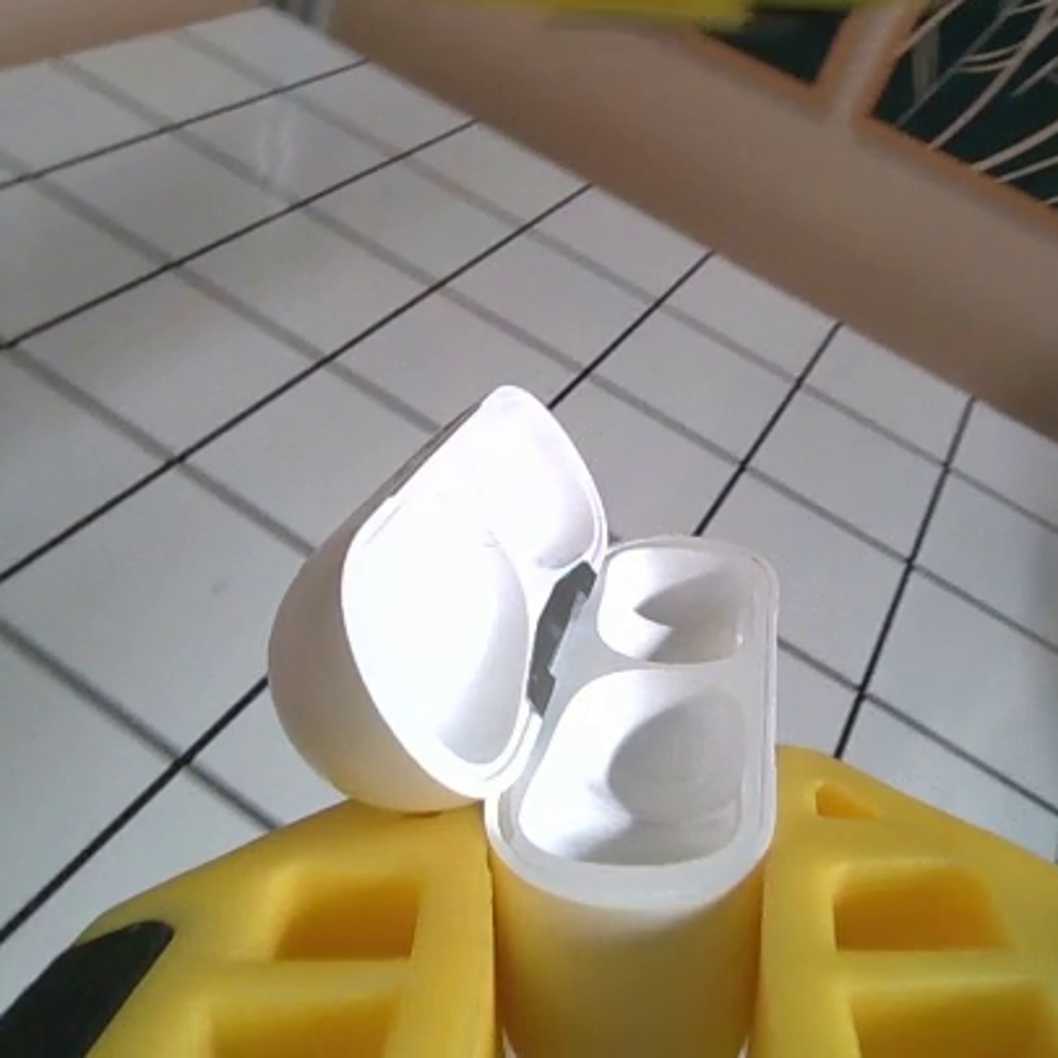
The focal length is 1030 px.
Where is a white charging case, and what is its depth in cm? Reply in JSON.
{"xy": [472, 652], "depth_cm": 8.5}
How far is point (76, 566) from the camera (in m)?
0.386
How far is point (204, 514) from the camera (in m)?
0.422
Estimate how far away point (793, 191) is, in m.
0.736
